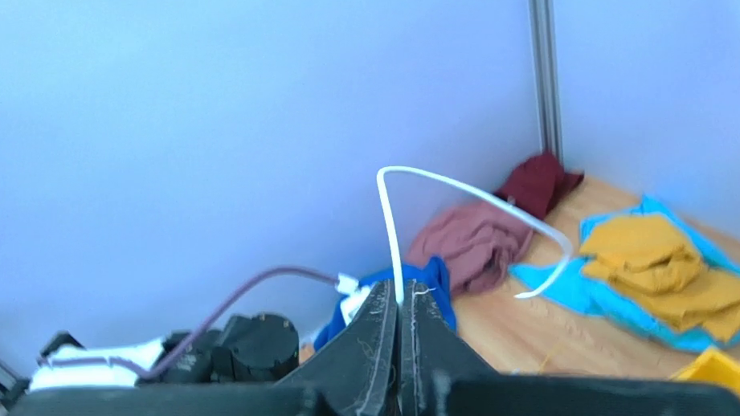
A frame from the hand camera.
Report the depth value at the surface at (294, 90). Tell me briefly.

The distance between the lens and the surface at (294, 90) is 78.1 centimeters.

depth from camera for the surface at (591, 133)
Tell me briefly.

From where the picture was taken, the surface at (591, 133) is about 99.1 centimeters away.

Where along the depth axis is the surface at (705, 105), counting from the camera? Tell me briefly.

From the lens, the surface at (705, 105) is about 75.6 centimeters away.

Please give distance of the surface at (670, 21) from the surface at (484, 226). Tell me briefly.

As the crow flies, the surface at (670, 21) to the surface at (484, 226) is 42.9 centimeters.

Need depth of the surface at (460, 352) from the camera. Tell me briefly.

The estimated depth of the surface at (460, 352) from the camera is 8.9 centimeters.

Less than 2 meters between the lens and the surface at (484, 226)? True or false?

true

